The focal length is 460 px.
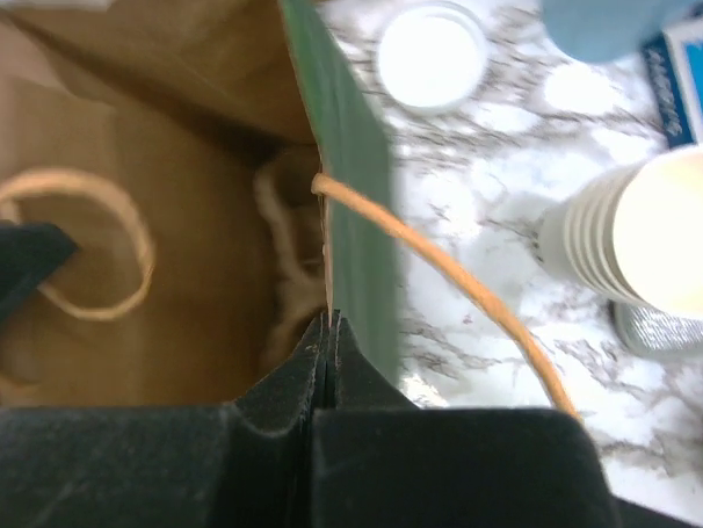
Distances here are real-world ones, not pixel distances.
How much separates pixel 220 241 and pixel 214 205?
0.066 ft

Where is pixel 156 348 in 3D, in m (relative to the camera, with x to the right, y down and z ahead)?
(-0.085, 0.037, 0.196)

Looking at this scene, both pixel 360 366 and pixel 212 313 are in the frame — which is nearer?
pixel 360 366

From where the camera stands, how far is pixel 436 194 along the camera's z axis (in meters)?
0.411

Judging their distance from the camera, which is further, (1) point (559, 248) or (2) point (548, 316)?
(2) point (548, 316)

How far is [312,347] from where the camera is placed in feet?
0.378

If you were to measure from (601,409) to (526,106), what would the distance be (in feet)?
0.917

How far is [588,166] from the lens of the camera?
40.3 centimetres

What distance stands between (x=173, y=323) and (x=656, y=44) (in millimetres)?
432

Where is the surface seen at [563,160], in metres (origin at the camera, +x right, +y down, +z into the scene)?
(0.188, -0.092, 0.404)

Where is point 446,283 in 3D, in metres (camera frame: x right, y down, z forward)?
(0.085, 0.018, 0.411)

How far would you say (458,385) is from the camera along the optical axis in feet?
1.350

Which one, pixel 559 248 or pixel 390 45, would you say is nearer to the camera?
pixel 559 248

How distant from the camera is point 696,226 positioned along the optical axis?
232 mm

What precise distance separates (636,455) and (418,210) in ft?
0.966

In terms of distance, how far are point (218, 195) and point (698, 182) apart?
25.3 centimetres

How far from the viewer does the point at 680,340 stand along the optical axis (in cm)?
38.4

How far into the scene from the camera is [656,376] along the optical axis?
40.1cm

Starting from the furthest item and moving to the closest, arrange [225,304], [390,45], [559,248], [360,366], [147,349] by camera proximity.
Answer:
[390,45] → [559,248] → [225,304] → [147,349] → [360,366]

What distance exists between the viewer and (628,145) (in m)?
0.400

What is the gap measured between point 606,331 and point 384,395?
38.9 cm

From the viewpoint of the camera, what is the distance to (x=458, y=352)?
411 millimetres

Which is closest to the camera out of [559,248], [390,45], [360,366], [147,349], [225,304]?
[360,366]
